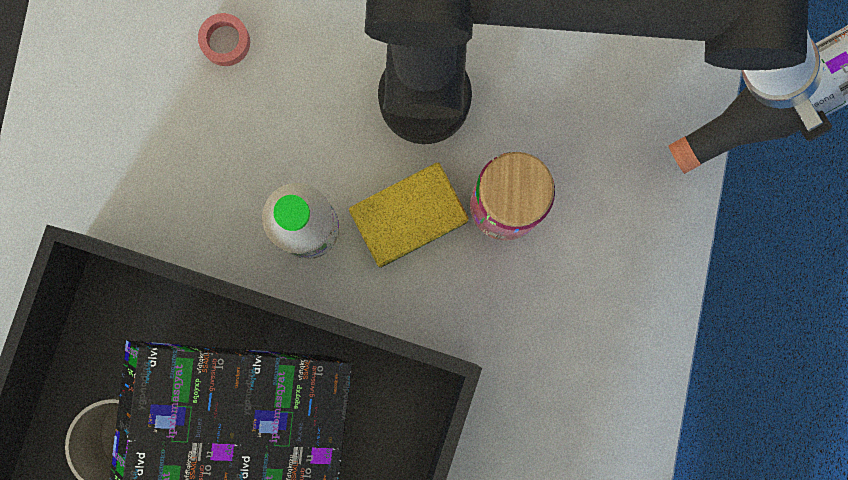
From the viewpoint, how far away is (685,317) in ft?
3.811

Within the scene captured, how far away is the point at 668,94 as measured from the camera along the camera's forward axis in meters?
1.177

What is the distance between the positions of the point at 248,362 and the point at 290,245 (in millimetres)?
109

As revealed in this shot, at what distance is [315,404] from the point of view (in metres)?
1.042

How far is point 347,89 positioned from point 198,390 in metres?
0.345

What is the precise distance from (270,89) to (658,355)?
0.459m

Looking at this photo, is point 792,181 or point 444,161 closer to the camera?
point 444,161

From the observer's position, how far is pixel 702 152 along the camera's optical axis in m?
1.070

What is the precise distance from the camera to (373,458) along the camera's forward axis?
1148 millimetres

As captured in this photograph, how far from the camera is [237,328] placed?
1156mm

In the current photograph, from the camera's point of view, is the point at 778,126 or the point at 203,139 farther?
the point at 203,139

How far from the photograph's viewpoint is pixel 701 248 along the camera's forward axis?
1166mm

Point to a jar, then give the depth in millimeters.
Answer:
(512,195), 1021 millimeters

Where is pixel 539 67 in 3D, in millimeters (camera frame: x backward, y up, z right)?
(-1179, 170, 114)

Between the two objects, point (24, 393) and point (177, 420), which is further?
point (24, 393)

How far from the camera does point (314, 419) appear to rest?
1.042 m

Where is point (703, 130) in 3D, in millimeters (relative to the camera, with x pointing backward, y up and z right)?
(-1071, 98, 250)

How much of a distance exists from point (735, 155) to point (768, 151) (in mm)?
191
